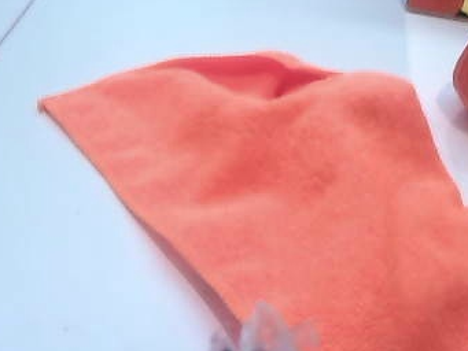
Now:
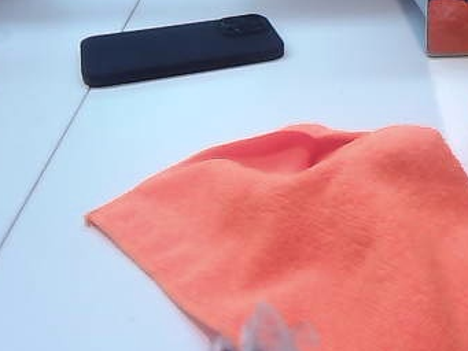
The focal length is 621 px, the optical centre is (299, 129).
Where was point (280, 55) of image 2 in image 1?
out of view
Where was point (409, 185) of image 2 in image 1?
[376, 131]
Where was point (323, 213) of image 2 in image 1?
[289, 142]
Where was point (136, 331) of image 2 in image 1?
[81, 224]
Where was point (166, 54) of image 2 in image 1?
out of view
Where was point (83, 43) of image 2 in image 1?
out of view
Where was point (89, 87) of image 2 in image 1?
out of view
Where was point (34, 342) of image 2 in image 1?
out of view
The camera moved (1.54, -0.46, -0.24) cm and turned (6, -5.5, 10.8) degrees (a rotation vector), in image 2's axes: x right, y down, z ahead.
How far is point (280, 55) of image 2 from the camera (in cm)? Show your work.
Same point in image 1: out of view, so can't triangulate
Depth by eye ≈ 51.0 cm
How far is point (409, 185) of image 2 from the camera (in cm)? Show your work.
Same point in image 1: (376, 131)
Lens distortion: small
Corrected for the turn = (376, 131) rotated by (-6, 5.5, -10.8) degrees = (443, 176)
Shift in x = 443 − 409 = 34 px
Pixels from centre = 443 − 299 = 144 px
Depth = (focal length × move right − pixels from centre × move ahead) ÷ shift = (621 × 1.54 − 144 × (-0.24)) ÷ 34 = (956.34 − (-34.56)) ÷ 34 = 990.9 ÷ 34 = 29.1 cm
